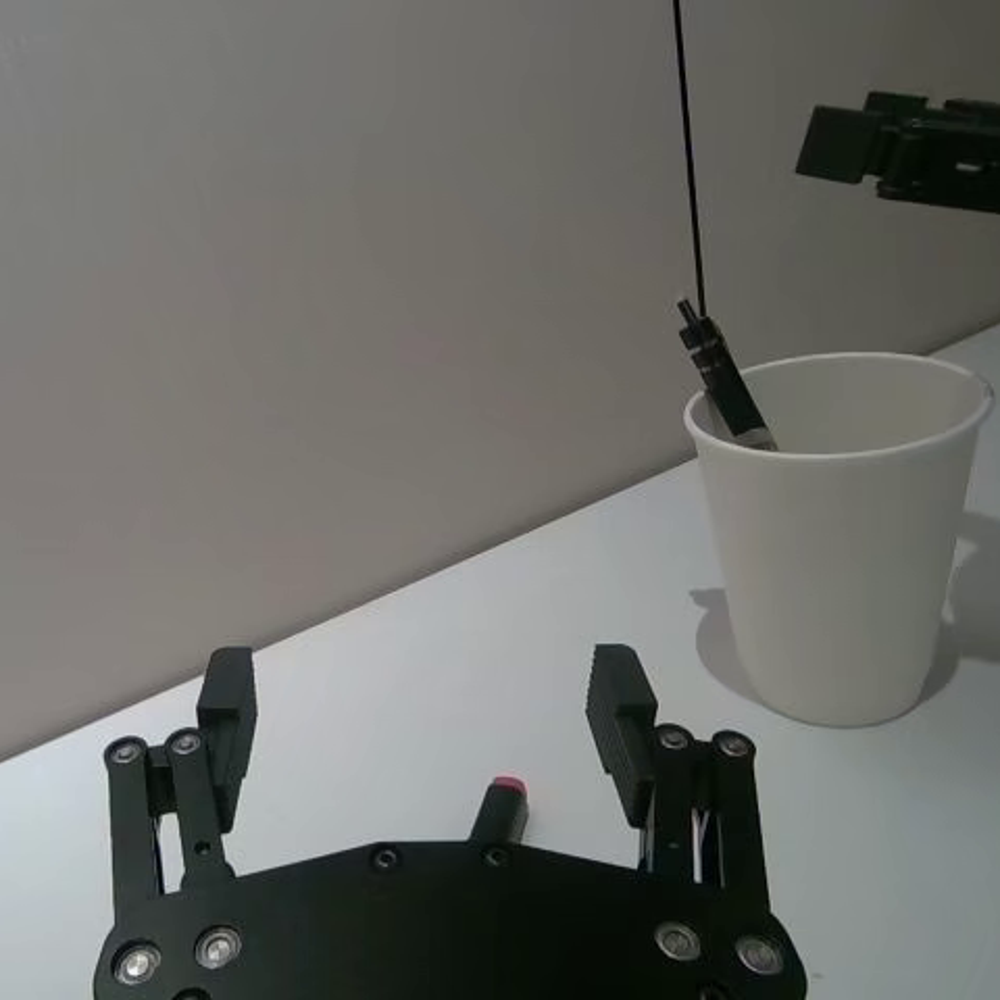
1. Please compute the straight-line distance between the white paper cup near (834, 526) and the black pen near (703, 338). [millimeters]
80
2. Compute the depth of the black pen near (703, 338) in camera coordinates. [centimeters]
28.7
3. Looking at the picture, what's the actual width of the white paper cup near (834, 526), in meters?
0.075
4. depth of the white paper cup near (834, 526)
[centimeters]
24.6
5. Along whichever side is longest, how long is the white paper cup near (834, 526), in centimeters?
13.3
